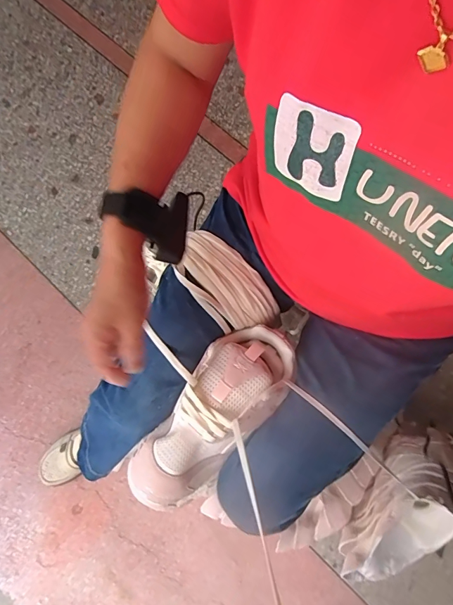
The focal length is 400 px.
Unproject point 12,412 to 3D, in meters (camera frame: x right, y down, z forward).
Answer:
(-0.497, 0.255, 0.942)

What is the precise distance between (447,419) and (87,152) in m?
1.124

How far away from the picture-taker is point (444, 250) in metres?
0.233

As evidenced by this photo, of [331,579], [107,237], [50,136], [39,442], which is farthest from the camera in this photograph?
[50,136]

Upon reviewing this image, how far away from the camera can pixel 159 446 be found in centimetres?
46.1

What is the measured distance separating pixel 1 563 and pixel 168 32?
1.063 meters

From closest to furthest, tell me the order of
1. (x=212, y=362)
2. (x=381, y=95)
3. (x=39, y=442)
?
(x=381, y=95), (x=212, y=362), (x=39, y=442)

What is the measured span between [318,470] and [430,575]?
23.03 inches

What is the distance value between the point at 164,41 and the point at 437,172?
27.1cm

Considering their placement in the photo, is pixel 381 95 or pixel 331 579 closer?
pixel 381 95

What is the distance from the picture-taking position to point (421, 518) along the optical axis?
689 millimetres

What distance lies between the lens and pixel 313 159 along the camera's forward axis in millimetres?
257

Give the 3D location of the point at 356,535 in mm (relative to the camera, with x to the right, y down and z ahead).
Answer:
(213, 381, 653)

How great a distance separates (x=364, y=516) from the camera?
66.7 centimetres

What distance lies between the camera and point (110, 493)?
881 mm

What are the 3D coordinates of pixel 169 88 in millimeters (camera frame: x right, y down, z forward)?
(-52, -196, 364)

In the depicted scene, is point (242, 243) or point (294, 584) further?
point (294, 584)

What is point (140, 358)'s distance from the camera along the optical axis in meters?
0.404

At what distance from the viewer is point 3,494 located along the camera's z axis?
0.909 metres

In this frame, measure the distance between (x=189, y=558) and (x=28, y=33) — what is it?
1.568m

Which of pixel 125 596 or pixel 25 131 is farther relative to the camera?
pixel 25 131

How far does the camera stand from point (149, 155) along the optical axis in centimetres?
37.1

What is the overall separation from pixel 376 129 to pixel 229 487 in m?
0.405
